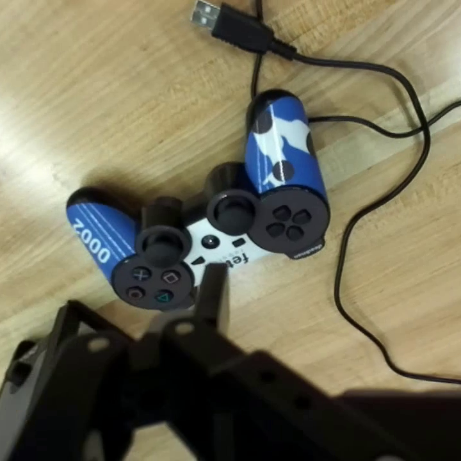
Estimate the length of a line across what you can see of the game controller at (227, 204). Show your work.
True size ≈ 13.3 cm
Endpoints: (101, 271), (316, 158)
Apparent size = √((316 - 101)² + (271 - 158)²) = 243 px
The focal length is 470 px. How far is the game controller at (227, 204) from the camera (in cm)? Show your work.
Distance from the camera = focal length · true size / apparent size = 470 · 13.3 / 243 = 25.7 cm
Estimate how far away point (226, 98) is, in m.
0.27
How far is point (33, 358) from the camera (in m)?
0.30
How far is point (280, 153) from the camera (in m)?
0.24
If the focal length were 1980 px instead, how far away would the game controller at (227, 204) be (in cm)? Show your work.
Distance from the camera = focal length · true size / apparent size = 1980 · 13.3 / 243 = 108.4 cm
